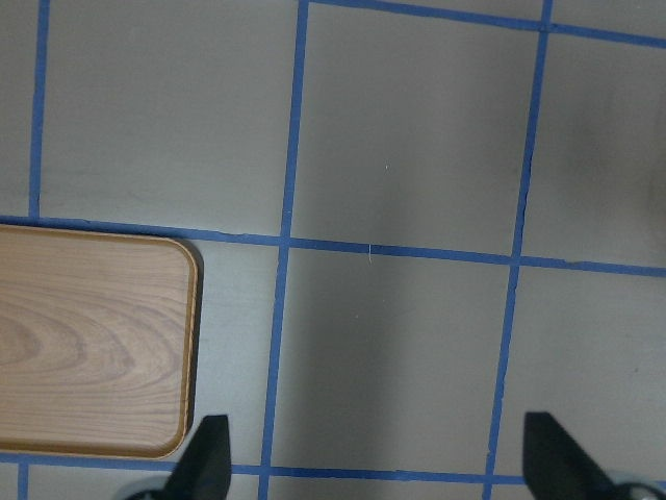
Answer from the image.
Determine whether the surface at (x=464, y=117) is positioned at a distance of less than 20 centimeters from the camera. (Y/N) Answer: N.
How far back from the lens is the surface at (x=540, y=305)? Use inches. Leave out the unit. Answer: 20.1
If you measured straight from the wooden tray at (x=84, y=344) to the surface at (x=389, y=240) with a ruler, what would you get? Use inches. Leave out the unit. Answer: 12.6
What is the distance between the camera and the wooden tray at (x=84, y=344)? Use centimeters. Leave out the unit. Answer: 47.6
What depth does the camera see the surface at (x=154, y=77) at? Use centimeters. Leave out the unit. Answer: 46.4
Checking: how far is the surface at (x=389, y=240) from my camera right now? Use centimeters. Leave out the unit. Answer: 49.4
